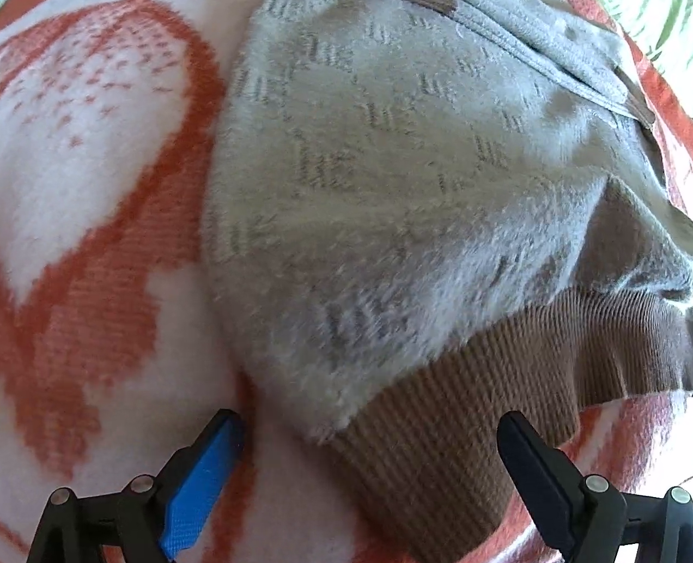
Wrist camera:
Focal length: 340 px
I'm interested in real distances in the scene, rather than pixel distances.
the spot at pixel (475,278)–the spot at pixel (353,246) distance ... 4.5cm.
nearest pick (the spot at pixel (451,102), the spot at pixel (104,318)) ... The spot at pixel (104,318).
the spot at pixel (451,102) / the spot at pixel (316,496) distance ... 20.8cm.
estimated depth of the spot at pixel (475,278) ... 11.0cm.
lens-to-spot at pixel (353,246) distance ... 9.7cm.
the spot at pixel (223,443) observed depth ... 8.9cm.
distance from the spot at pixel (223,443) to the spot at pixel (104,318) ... 6.5cm.
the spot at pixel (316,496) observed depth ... 10.6cm.
